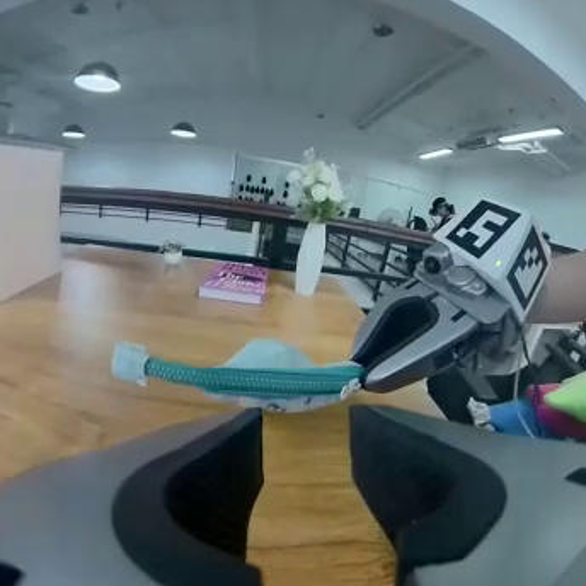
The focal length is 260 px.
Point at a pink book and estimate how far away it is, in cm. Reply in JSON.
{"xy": [234, 281], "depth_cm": 66.0}
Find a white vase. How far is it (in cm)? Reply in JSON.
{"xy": [312, 247], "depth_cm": 71.1}
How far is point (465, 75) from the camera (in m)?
2.522
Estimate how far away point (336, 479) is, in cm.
23.4
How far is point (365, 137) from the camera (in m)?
5.134
